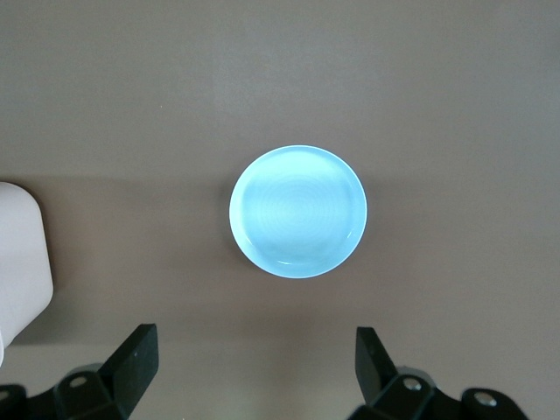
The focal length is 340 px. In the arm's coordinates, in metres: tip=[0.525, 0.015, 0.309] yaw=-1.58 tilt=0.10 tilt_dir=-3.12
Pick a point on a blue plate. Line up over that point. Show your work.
Blue plate: pixel (298, 207)
Where the gripper would land: (271, 206)
Offset right in the image ≈ 0.038 m
Offset up in the image ≈ -0.003 m
Image right, in the arm's axes = (cos(yaw), sin(yaw)) = (cos(-1.58), sin(-1.58)) = (-0.009, -1.000)
Image up, in the arm's axes = (-sin(yaw), cos(yaw)) = (1.000, -0.009)
Move = offset right × image right + offset up × image up = 0.038 × (-0.009, -1.000) + (-0.003) × (1.000, -0.009) = (-0.003, -0.038) m
Goal = tip + move = (0.525, 0.015) + (-0.003, -0.038) = (0.522, -0.023) m
Length of the move = √((-0.003)² + (-0.038)²) = 0.038 m
Lined up before moving (within 0.02 m)? 0.038 ≥ 0.02, so no
